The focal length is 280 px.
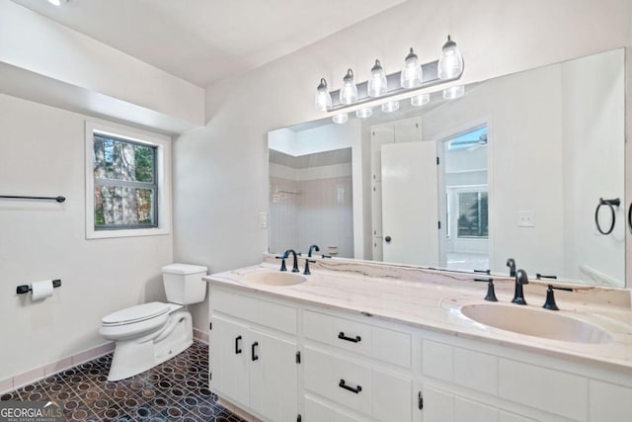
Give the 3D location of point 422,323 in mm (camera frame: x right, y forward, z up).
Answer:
(392, 1018, -416)

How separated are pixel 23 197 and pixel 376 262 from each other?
2.53 meters

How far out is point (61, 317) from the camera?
217 cm

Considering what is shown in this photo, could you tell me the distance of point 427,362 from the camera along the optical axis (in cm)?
102

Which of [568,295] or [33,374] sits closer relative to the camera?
[568,295]

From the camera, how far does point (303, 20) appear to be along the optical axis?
1.76 metres

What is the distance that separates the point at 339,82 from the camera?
1880 millimetres

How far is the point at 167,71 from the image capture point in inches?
92.6

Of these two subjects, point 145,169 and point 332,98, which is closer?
point 332,98

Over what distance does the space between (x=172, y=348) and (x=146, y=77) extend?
2.27 meters

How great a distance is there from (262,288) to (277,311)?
0.52 feet

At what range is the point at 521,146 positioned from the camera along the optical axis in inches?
52.7

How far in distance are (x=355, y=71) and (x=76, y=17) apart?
1.75 metres

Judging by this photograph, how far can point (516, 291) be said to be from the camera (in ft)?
3.98

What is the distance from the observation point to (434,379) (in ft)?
3.29

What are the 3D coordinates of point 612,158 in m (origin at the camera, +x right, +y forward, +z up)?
(1.26, 1.17, 0.22)

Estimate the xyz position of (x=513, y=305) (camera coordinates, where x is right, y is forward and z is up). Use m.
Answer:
(0.85, 1.18, -0.41)

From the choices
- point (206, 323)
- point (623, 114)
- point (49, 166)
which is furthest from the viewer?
point (206, 323)

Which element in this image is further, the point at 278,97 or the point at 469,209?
the point at 278,97

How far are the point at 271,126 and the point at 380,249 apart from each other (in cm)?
129

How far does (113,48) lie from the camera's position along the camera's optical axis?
1996 millimetres

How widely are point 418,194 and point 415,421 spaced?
1.14 m

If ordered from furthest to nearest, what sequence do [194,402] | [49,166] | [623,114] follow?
[49,166] > [194,402] > [623,114]
